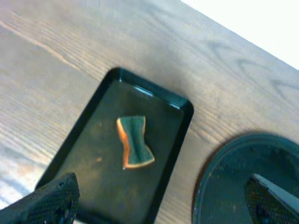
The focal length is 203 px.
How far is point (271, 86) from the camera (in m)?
0.534
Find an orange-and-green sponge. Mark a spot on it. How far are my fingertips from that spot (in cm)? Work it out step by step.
Where the fingertips would meet: pixel (160, 183), depth ≈ 9.5 cm
Orange-and-green sponge: pixel (134, 142), depth ≈ 36.3 cm
Forward = object depth − fingertip depth = 36.3 − 9.5 = 26.8 cm
Right of the fingertips ≈ -4.9 cm
Down from the fingertips ≈ 2.1 cm
Straight-line distance = √(forward² + right² + down²) = √(26.8² + (-4.9)² + 2.1²) = 27.3 cm
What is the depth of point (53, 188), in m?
0.077
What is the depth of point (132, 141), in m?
0.362
